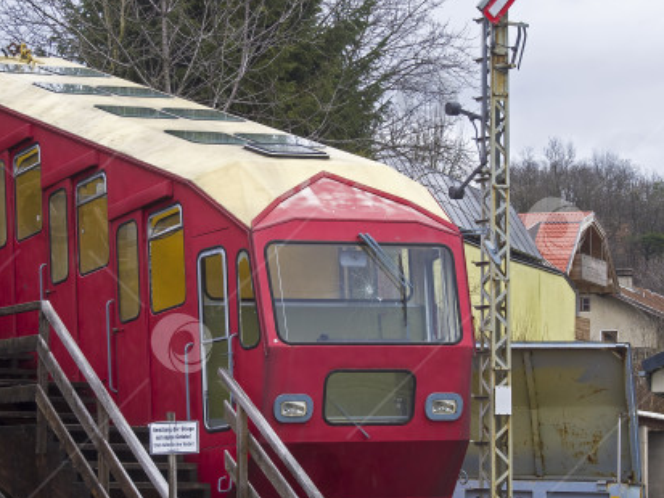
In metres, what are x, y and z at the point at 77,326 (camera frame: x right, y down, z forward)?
(-2.35, 0.72, 14.31)

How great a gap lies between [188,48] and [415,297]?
13662 millimetres

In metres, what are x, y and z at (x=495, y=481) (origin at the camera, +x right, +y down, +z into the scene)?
(1.80, 2.55, 17.13)

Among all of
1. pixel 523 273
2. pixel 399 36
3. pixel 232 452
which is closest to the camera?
pixel 232 452

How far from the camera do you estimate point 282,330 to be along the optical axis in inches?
479

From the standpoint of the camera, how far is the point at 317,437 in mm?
12368

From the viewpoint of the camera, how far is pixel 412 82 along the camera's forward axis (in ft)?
94.4

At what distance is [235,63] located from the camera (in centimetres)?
2570

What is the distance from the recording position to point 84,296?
1424 centimetres

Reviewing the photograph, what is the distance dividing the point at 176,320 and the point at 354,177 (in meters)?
1.99

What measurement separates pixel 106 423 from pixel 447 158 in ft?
64.0

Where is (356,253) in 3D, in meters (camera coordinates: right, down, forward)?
(0.20, 0.03, 12.78)

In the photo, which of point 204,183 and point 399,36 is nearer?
point 204,183

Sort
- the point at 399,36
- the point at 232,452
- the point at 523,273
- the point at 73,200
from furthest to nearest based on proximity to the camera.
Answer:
the point at 523,273 > the point at 399,36 > the point at 73,200 > the point at 232,452

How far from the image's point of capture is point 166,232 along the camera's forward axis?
514 inches

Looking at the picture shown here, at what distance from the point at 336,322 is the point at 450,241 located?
4.45 ft

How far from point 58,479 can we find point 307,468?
2.01m

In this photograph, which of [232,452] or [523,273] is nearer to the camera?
[232,452]

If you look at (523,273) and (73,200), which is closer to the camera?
(73,200)

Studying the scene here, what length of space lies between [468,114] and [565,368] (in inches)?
143

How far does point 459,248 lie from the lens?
43.2 ft

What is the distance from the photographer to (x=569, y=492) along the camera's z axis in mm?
18313

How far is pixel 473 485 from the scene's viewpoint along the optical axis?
18930mm
